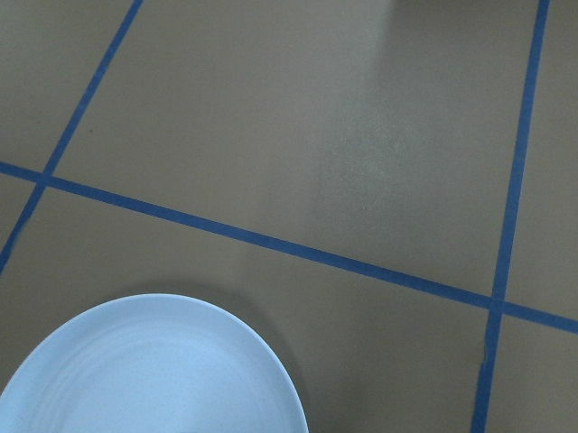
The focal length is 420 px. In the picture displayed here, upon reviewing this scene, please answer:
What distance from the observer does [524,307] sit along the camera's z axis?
325 millimetres

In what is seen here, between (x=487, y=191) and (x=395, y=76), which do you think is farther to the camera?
(x=395, y=76)

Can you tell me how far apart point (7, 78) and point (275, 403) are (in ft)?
1.30

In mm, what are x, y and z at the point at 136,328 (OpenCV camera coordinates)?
(-118, 88, 321)

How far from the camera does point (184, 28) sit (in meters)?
0.42

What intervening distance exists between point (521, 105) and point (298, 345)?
0.951ft

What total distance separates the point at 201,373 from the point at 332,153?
0.21m

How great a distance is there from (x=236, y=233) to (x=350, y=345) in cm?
13.0

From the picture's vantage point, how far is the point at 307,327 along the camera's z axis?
1.075 feet

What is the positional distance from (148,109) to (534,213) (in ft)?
1.16

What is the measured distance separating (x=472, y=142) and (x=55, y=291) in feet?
1.24

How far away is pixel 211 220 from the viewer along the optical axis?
356 millimetres

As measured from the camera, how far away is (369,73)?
39.4 cm

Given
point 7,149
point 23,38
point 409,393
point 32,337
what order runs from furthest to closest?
point 23,38 > point 7,149 > point 32,337 > point 409,393

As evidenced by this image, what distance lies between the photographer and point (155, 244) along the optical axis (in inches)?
13.85

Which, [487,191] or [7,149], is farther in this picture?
[7,149]

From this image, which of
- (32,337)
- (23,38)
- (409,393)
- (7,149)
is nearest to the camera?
(409,393)

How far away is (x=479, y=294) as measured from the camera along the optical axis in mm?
329

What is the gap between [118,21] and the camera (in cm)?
42.5

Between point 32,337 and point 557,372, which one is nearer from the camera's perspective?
point 557,372

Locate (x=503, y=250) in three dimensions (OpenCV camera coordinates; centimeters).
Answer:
(17.3, 2.9, 33.9)

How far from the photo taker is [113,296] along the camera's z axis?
34.0 cm

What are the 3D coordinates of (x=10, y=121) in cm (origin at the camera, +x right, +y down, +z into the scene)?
(-26.5, -8.9, 39.3)
